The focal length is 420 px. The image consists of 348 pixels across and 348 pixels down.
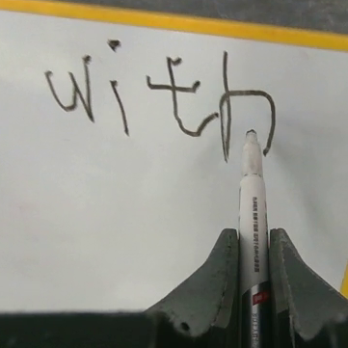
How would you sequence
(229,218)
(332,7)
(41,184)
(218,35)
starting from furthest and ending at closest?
(332,7) → (41,184) → (229,218) → (218,35)

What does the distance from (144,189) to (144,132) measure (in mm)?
36

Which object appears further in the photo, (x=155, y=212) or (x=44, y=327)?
(x=155, y=212)

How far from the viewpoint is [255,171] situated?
0.508 ft

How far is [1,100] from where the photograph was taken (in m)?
0.235

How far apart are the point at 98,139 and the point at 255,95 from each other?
87mm

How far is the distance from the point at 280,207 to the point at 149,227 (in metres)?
0.081

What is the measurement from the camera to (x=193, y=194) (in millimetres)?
232

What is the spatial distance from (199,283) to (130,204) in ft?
0.523

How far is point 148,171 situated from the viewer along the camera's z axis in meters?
0.231

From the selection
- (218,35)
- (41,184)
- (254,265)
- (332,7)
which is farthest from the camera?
(332,7)

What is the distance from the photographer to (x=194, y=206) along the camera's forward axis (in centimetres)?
23.7

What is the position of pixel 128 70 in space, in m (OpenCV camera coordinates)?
(-0.020, -0.047, 0.202)

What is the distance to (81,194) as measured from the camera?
255mm

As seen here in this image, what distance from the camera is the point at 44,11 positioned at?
7.86 inches

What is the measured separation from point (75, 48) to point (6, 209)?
123 millimetres

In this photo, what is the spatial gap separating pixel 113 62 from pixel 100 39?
0.035 feet

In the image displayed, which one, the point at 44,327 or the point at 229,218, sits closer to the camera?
the point at 44,327

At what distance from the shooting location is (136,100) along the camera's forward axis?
209mm

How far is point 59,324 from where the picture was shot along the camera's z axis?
0.035 m

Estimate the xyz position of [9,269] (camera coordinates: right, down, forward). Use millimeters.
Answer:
(-111, 67, 314)

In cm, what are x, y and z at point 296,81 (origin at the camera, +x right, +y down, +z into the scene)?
(5.3, -4.0, 17.6)

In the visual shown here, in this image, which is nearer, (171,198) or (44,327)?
(44,327)
